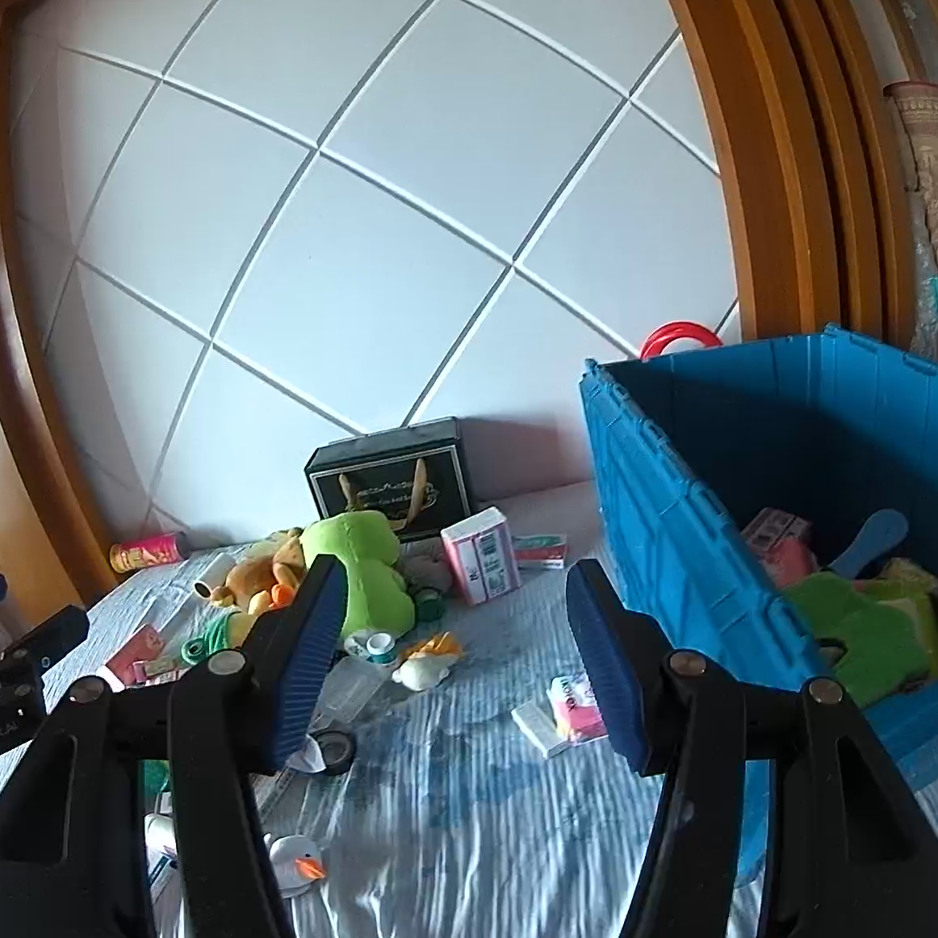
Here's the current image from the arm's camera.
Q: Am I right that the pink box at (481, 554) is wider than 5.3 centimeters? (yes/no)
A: Yes.
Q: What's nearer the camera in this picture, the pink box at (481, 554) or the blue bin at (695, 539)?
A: blue bin
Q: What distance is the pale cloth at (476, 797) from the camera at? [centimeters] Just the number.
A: 39.7
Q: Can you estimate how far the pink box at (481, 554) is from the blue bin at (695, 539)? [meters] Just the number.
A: 0.435
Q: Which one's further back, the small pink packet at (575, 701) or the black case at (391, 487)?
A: black case
